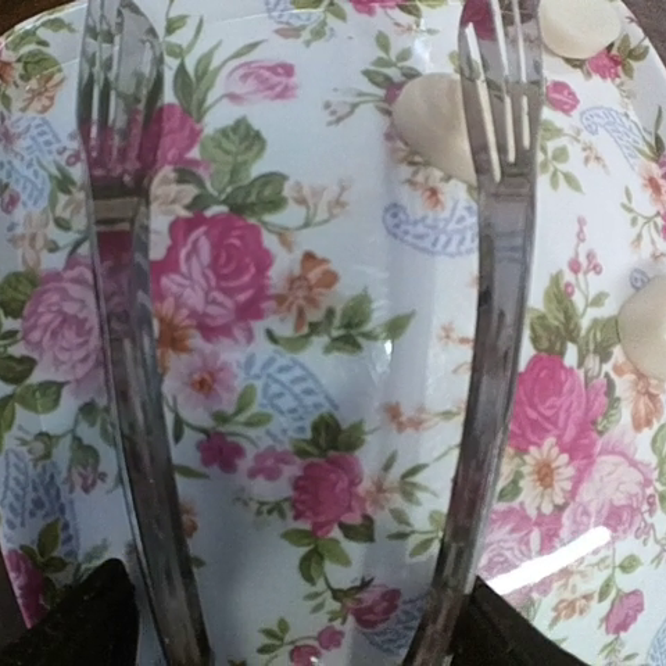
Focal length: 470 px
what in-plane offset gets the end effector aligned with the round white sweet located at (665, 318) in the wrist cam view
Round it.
Right by 10 centimeters, up by 6 centimeters.
